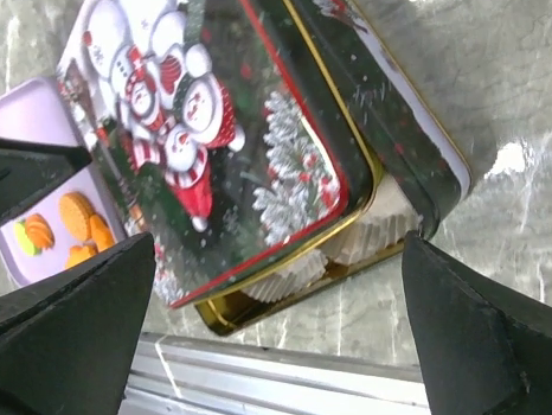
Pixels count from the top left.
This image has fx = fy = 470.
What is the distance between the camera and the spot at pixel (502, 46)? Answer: Around 178 mm
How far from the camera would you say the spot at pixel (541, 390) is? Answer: Around 64 mm
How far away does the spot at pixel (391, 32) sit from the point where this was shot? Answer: Around 204 mm
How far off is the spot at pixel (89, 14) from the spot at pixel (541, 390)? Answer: Around 254 mm
